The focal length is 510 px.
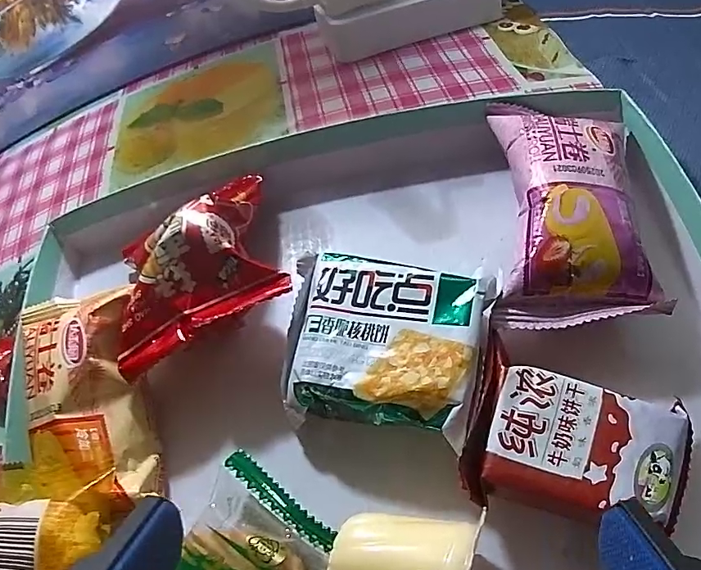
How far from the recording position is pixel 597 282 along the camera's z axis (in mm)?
155

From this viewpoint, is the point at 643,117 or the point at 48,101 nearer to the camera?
the point at 643,117

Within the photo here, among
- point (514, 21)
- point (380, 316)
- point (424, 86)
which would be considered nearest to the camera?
point (380, 316)

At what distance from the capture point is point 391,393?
0.149 m

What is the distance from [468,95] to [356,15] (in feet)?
0.277

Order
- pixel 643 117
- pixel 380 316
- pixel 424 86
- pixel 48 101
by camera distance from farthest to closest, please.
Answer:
pixel 48 101
pixel 424 86
pixel 643 117
pixel 380 316

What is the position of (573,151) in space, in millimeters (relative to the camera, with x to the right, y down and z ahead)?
(83, -53, 174)

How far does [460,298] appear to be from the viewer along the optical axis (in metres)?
0.159

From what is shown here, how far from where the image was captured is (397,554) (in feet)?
0.388

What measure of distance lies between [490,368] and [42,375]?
15.8 cm

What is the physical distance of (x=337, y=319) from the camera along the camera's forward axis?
0.549 ft

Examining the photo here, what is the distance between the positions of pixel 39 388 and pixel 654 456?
211 millimetres

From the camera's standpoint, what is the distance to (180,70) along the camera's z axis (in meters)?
0.331

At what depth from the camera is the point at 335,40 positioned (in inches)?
11.07

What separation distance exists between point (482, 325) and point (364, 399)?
0.044m

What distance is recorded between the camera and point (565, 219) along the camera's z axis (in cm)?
16.0

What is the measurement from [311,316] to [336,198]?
8.0 centimetres

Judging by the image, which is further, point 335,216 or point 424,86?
point 424,86

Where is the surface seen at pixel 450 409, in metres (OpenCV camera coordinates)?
(0.030, 0.037, 0.145)

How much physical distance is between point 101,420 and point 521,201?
17.4 cm

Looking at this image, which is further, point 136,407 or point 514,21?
point 514,21

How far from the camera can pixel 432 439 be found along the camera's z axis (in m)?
0.166

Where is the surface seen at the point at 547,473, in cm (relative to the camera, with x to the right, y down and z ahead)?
(5.7, 5.3, 13.0)
